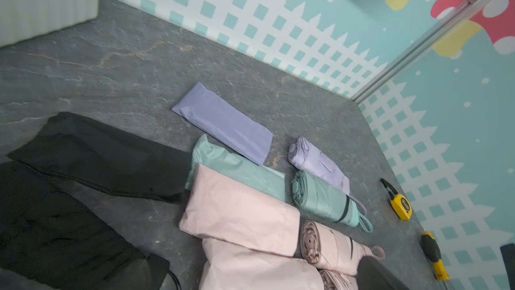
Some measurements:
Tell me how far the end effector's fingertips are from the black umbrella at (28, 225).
8 in

